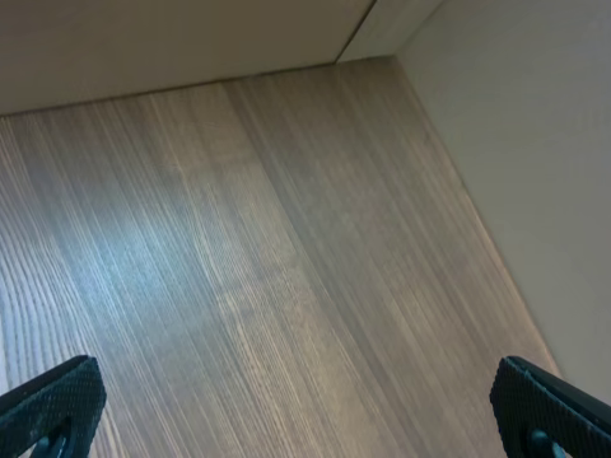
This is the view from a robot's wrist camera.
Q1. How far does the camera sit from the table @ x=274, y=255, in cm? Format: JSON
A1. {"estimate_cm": 45.0}

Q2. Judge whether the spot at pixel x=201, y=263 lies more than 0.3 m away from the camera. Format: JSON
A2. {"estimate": true}

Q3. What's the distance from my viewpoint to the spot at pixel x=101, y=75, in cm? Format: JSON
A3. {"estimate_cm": 40.0}

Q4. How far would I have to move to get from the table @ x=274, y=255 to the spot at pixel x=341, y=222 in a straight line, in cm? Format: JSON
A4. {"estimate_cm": 9.7}

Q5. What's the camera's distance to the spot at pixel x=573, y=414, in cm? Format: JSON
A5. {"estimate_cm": 6.9}

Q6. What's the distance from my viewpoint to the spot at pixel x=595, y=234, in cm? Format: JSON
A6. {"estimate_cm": 46.9}

